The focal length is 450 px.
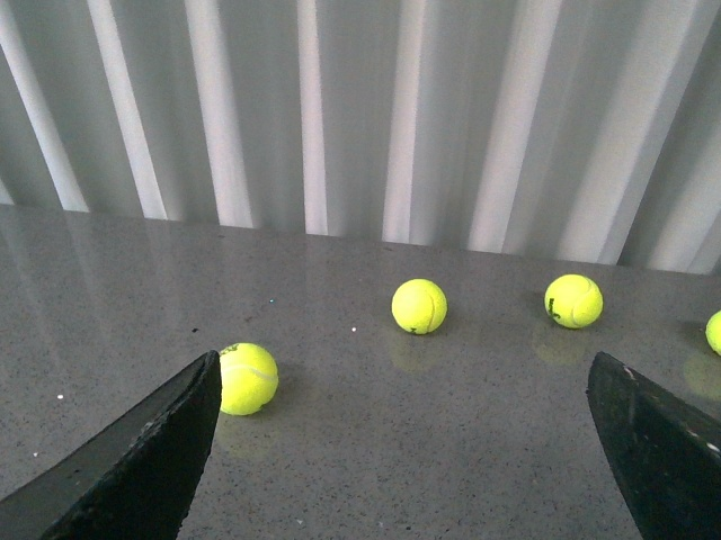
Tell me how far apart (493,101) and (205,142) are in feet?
1.503

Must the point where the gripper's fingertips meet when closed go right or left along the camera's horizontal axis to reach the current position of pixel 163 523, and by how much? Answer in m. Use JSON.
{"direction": "left", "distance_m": 0.043}

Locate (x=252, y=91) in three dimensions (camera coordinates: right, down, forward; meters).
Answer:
(-0.161, -0.279, 0.675)

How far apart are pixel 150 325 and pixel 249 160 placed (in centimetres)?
32.2

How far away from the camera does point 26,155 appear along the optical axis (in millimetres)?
795

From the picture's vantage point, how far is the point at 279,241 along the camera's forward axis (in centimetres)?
74.9

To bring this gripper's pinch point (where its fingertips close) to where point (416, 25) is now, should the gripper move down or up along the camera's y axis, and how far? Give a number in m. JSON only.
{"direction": "up", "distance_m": 0.356}

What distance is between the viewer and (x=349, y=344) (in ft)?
1.738

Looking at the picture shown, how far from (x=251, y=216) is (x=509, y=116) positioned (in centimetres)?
44.5

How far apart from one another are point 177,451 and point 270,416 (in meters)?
0.370

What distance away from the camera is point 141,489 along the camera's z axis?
2.75 inches

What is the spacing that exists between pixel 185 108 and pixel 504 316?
0.583 meters

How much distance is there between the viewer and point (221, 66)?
2.124 ft

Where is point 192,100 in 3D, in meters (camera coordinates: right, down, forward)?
(-0.264, -0.277, 0.704)

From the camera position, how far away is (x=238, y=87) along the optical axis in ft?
2.184

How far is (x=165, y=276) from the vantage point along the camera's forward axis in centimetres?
63.8

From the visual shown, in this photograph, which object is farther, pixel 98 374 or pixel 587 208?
pixel 587 208

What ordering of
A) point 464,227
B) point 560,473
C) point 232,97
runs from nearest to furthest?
point 560,473
point 232,97
point 464,227

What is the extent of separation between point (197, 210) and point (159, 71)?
0.779ft

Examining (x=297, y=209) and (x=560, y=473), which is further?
(x=297, y=209)

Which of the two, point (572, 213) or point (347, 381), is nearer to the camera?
point (347, 381)

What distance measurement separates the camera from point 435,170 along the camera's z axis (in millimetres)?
698

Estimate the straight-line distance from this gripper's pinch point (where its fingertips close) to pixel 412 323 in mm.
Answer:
436

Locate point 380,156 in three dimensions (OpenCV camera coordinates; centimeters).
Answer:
(3.2, -18.8, 70.4)

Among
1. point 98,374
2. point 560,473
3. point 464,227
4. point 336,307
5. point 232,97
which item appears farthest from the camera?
point 464,227

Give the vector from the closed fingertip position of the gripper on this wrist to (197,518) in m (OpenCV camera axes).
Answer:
(-0.134, 0.165, 0.242)

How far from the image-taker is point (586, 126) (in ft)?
2.138
